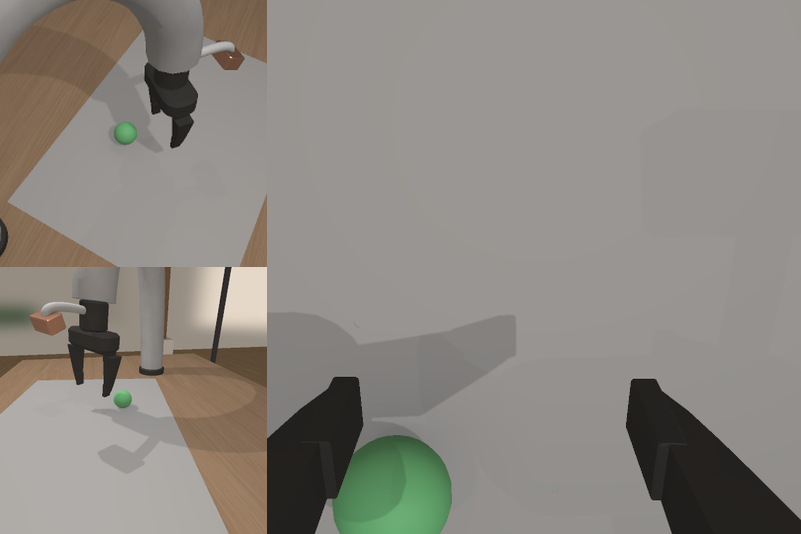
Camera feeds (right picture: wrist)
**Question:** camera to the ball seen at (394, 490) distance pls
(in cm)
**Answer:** ~17.7 centimetres.

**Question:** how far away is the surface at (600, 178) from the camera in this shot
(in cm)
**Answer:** ~19.1 centimetres.

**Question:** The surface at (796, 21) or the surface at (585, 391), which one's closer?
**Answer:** The surface at (796, 21).

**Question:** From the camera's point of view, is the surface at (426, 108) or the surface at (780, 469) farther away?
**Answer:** The surface at (780, 469).

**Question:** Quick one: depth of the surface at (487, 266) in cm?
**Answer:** ~19.5 centimetres.

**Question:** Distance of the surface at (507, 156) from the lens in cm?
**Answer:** ~18.3 centimetres.

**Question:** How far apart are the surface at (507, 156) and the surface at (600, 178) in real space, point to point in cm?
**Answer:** ~3.4 centimetres.

